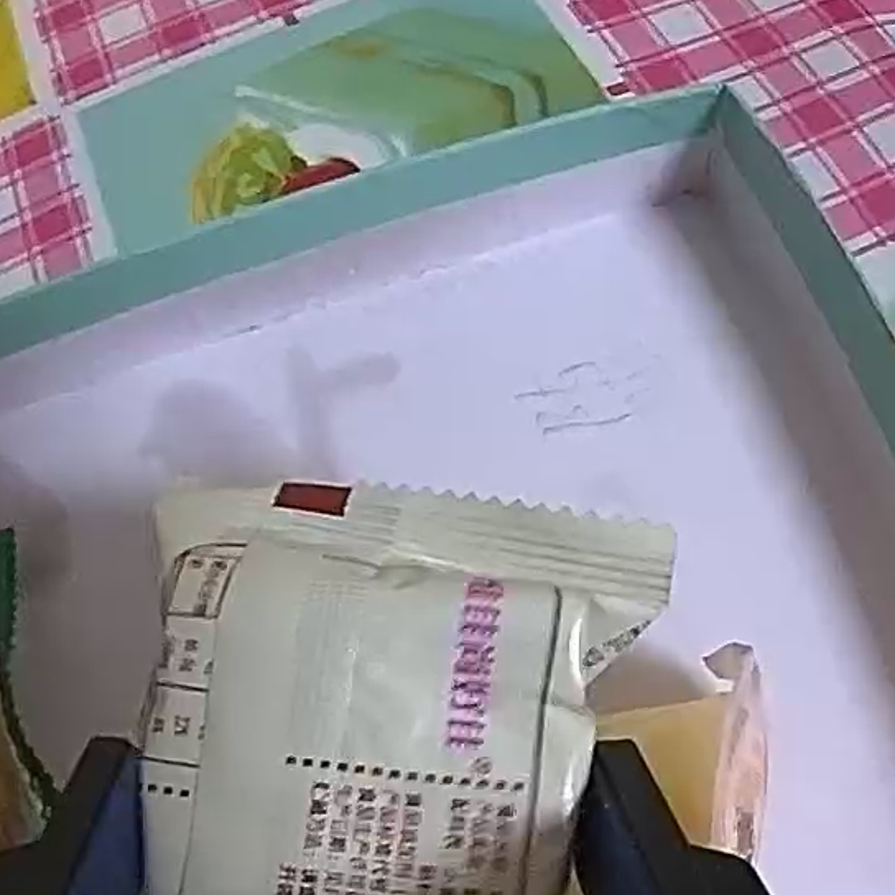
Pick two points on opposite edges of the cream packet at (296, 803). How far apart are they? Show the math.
Actual size ≈ 4.7 cm
Endpoints: (143, 781), (568, 844)
Size in pixels = √((568 - 143)² + (844 - 781)²) = 430 px
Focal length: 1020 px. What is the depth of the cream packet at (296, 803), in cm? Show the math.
Distance from the camera = focal length · actual size / size in pixels = 1020 · 4.7 / 430 = 11.1 cm
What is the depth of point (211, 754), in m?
0.11
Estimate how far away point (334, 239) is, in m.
0.18
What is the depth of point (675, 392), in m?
0.18
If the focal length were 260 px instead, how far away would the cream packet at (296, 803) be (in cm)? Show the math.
Distance from the camera = focal length · actual size / size in pixels = 260 · 4.7 / 430 = 2.8 cm
